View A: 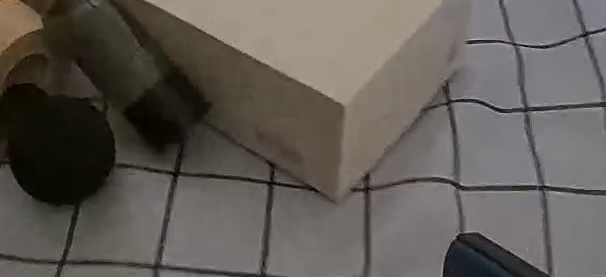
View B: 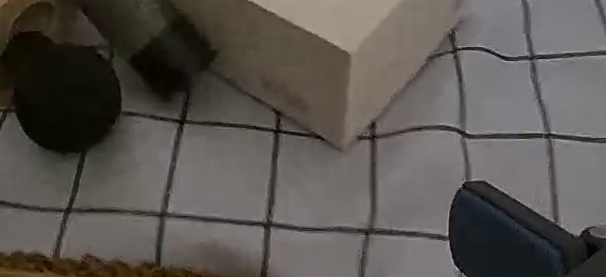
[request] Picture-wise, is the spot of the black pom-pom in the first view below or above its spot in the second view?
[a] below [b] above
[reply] [a] below
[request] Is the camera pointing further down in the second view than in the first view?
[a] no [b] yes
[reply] [b] yes
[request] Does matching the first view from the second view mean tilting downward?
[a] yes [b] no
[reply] [b] no
